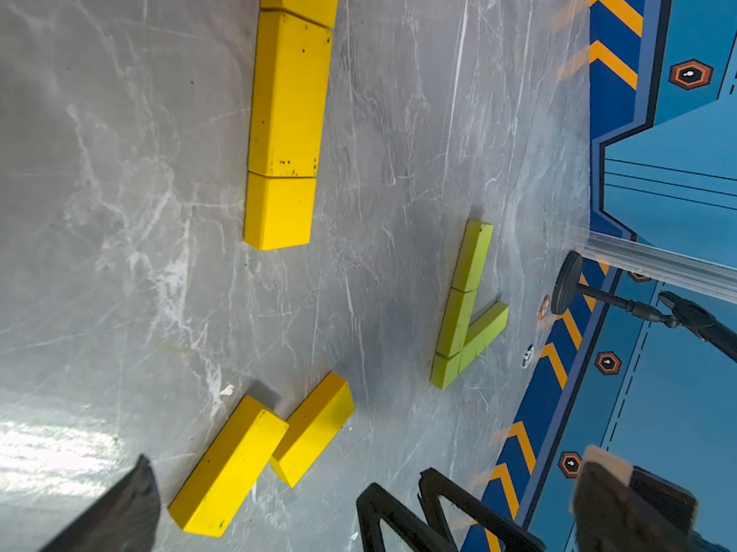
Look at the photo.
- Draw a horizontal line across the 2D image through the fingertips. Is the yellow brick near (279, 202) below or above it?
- above
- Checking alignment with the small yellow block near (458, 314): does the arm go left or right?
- right
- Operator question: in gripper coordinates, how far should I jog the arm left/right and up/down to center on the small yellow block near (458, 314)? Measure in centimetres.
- right 8.0 centimeters, then down 14.0 centimeters
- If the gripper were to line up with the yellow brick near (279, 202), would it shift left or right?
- left
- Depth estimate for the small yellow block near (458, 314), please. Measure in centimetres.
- approx. 39.1 centimeters
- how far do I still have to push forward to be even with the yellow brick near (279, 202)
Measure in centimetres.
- approx. 11.3 centimeters
